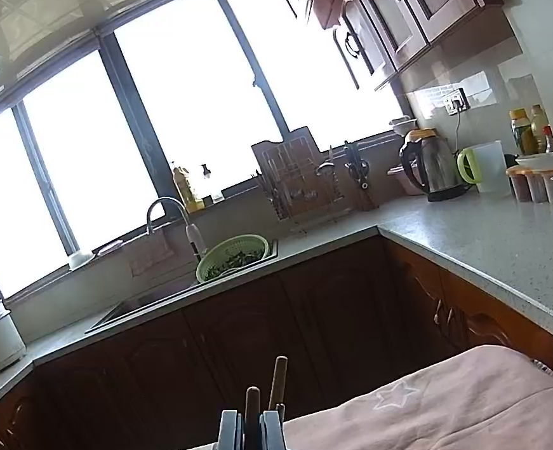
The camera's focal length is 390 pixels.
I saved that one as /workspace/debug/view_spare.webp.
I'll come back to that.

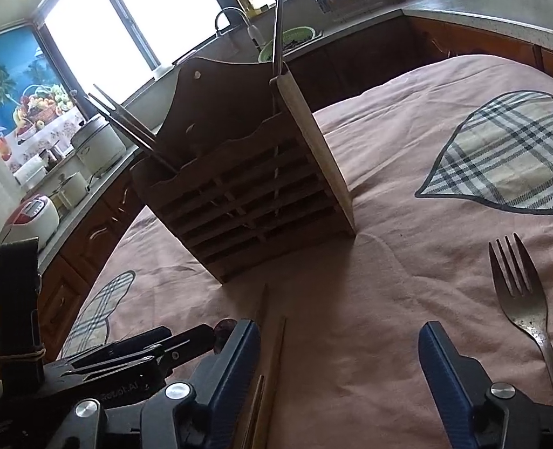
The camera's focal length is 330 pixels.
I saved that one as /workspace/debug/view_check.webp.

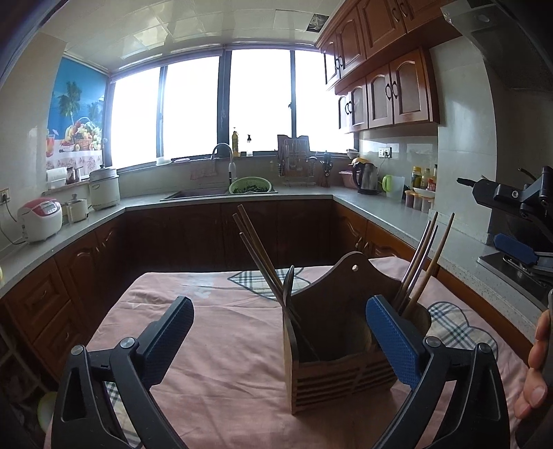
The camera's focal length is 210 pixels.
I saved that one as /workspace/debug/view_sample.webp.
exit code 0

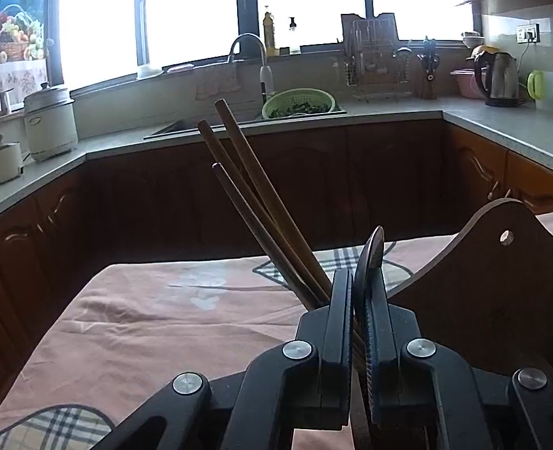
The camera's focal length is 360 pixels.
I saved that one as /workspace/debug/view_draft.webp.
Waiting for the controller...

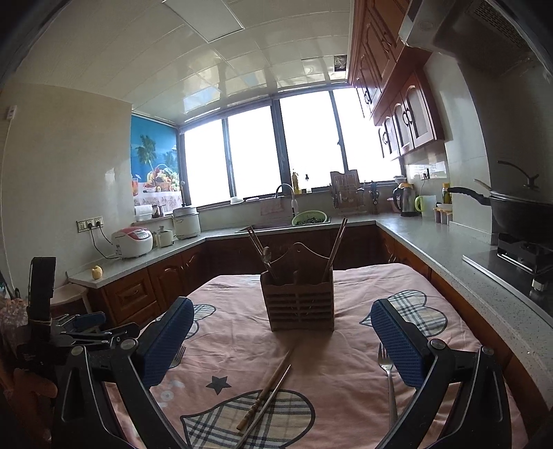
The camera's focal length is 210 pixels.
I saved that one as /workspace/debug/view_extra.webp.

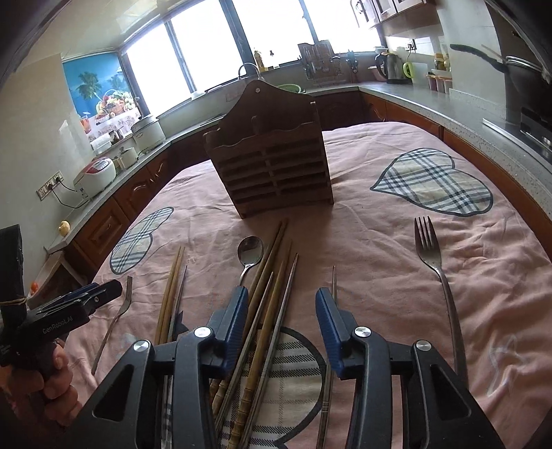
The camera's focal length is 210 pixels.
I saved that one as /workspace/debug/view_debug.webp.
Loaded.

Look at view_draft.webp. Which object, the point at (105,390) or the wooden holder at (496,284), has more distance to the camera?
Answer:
the point at (105,390)
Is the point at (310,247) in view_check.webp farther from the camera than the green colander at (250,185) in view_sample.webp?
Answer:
no
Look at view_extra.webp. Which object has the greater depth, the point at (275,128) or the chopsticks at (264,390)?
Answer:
the point at (275,128)
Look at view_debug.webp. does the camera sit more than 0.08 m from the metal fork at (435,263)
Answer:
yes
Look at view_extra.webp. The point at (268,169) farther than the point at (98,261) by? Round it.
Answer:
1.0 m
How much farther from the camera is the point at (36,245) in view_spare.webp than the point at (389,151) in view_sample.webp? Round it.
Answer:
0.4 m
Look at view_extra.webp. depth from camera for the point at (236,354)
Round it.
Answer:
0.4 m
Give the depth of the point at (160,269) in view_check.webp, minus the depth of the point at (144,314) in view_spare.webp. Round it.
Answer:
-0.8 m
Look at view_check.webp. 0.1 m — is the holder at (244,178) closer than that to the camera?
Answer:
no
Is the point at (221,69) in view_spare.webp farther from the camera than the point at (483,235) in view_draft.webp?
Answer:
yes
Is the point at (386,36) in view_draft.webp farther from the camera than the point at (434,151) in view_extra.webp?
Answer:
yes
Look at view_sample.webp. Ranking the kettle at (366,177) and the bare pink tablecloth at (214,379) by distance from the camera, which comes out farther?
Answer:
the kettle
